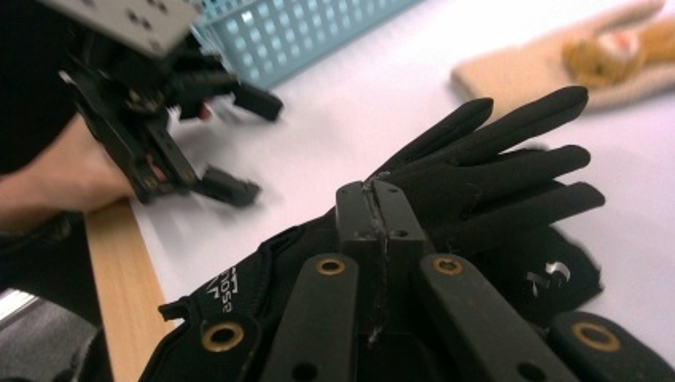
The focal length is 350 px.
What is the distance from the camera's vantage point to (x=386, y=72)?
1.011 feet

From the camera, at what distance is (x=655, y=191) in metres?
0.18

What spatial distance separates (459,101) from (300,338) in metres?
0.25

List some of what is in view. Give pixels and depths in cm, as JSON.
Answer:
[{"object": "black gloves", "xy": [494, 171], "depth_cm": 15.8}]

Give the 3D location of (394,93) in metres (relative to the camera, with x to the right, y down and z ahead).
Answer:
(0.047, -0.081, 0.288)

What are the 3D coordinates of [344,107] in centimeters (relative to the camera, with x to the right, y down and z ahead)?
(0.7, -7.0, 29.3)

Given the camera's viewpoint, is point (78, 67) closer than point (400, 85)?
Yes

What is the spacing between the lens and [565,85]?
222 millimetres

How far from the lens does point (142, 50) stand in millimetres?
186

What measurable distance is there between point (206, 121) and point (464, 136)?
0.24 meters

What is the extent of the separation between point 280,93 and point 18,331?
4.459ft

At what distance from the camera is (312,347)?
0.166 feet

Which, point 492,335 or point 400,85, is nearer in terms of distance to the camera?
point 492,335

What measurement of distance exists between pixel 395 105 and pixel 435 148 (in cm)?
10.9

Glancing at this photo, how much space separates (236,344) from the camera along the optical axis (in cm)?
5.4

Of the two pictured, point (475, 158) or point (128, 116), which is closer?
point (475, 158)

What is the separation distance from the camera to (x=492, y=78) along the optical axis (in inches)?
9.29

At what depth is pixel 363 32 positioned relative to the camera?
358 mm
